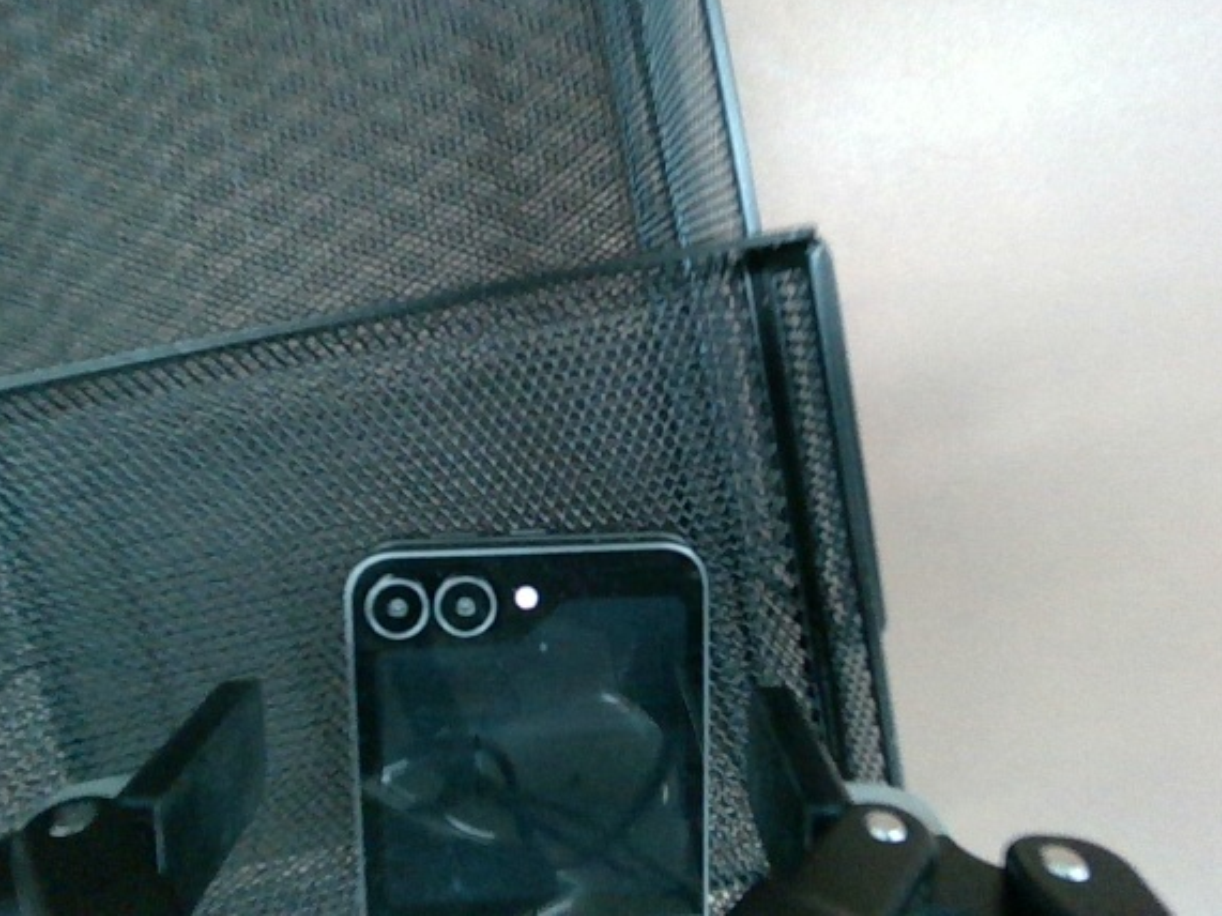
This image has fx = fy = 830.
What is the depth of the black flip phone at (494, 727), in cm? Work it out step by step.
Actual span ≈ 7.0 cm
Opposite edges: (358, 727), (703, 727)
Span in the image = 703 − 358 = 345 px
Depth = focal length × actual span / span in the image = 830 × 7.0 / 345 = 16.8 cm
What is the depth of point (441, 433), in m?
0.30
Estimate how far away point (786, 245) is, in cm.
15.3
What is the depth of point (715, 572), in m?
0.29
